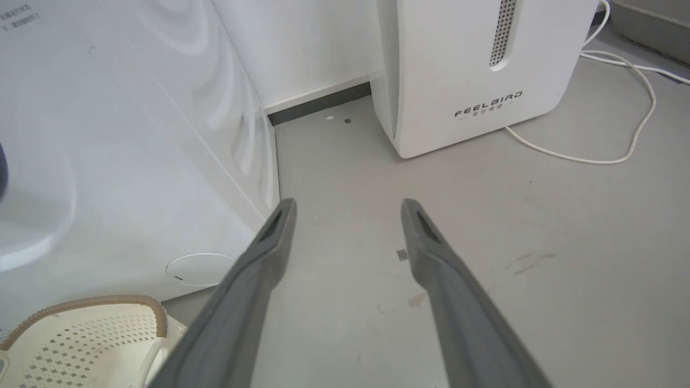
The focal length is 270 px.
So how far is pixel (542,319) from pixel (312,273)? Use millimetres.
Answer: Around 365mm, point to point.
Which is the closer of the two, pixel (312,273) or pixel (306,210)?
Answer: The closer one is pixel (312,273).
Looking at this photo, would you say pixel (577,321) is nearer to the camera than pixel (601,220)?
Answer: Yes
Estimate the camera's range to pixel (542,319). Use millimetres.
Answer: Depth: 365mm.
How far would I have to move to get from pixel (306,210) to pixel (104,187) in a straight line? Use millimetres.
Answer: Best guess: 368mm.
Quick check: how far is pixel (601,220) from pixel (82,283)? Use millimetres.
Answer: Just about 844mm.
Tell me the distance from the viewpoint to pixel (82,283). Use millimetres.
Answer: Maybe 396mm.
